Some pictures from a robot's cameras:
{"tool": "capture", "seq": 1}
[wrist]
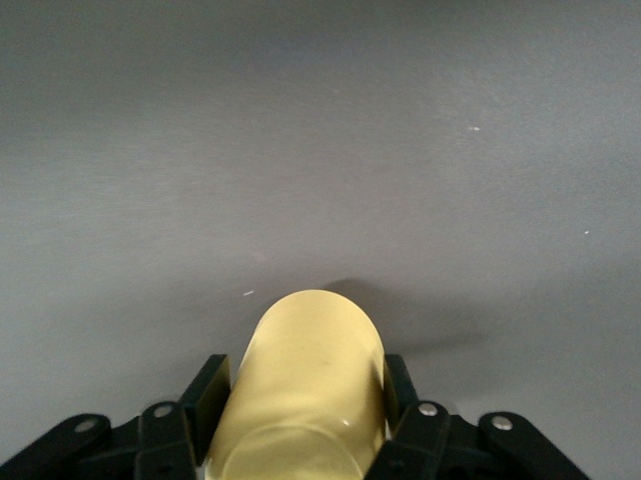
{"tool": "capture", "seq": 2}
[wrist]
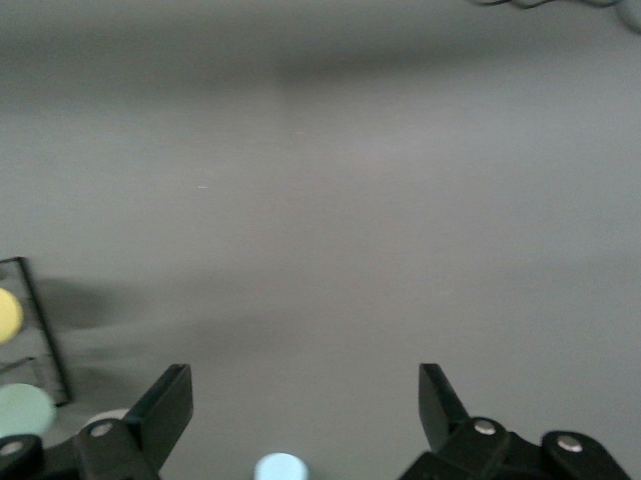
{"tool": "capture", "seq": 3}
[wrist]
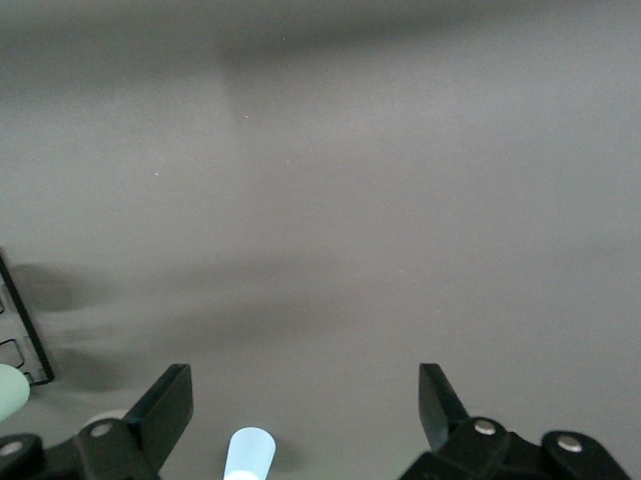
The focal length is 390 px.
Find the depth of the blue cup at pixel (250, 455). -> 57.8 centimeters
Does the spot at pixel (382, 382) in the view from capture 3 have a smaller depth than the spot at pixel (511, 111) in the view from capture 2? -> no
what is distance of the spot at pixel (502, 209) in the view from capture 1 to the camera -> 20.5 centimeters
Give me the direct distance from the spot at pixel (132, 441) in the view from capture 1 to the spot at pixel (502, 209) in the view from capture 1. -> 19.3 centimeters
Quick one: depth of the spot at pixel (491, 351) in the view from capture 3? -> 60.1 centimeters
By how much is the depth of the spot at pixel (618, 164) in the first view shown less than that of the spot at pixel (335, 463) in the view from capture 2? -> 41.9 centimeters
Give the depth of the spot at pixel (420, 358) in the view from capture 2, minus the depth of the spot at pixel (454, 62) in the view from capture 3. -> 8.9 centimeters
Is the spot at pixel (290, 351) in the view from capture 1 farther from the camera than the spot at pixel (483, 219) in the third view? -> no
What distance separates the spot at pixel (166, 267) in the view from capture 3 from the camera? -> 57.0 centimeters
